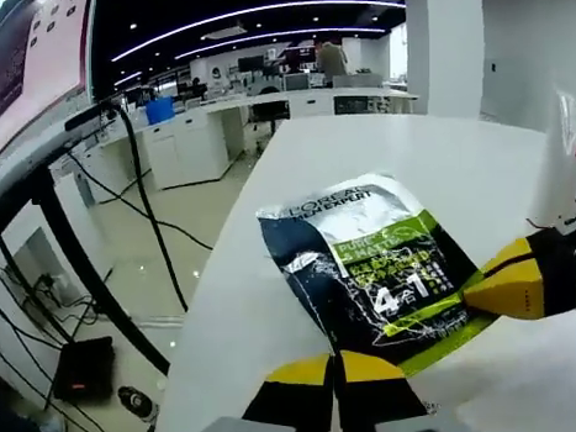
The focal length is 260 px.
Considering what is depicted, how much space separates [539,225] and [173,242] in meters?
1.843

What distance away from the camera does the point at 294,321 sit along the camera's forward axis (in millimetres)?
192

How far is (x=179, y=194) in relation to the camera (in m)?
2.396

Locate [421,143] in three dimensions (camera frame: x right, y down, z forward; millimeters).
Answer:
(322, -186, 568)

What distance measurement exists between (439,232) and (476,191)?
0.869 feet

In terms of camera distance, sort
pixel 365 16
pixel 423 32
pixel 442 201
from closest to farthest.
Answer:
1. pixel 442 201
2. pixel 423 32
3. pixel 365 16

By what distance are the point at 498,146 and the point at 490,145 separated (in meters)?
0.030

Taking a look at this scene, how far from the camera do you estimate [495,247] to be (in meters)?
0.217

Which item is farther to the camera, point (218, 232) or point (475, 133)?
point (218, 232)

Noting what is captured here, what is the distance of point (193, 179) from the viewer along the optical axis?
2492 millimetres

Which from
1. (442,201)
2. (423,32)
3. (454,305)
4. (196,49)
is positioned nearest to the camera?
(454,305)

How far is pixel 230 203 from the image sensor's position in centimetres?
202.6

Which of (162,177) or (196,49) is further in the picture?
(196,49)

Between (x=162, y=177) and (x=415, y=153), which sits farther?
(x=162, y=177)

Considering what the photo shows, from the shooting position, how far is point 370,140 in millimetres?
613

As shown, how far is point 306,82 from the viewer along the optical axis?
3288 mm

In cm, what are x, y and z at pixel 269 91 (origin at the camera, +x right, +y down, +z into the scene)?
(-28.0, -156.7, 304.8)

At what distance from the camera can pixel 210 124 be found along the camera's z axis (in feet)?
7.484

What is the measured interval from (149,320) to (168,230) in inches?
33.39

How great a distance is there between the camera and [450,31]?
5.590 feet

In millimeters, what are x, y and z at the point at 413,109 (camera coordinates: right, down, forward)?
(1300, -1181, 2400)

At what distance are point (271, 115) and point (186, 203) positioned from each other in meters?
1.363

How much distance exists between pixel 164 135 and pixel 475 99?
10.367ft
